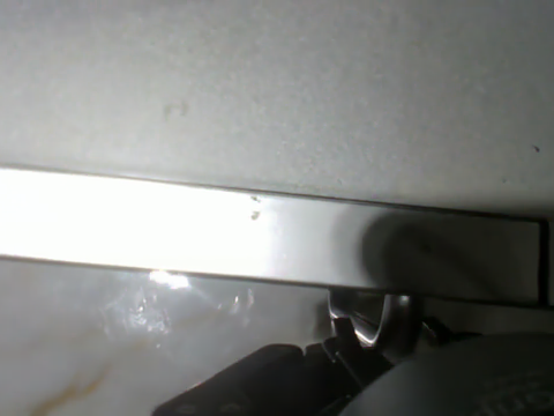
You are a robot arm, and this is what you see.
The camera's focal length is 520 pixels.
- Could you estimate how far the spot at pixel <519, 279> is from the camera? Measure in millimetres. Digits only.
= 143
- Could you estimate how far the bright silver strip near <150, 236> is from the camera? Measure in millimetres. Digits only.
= 141
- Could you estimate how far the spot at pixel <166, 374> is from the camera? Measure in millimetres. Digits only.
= 395
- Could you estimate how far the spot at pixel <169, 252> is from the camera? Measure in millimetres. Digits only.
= 141
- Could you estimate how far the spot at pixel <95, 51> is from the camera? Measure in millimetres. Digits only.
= 142
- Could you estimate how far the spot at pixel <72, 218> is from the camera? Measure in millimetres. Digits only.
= 141
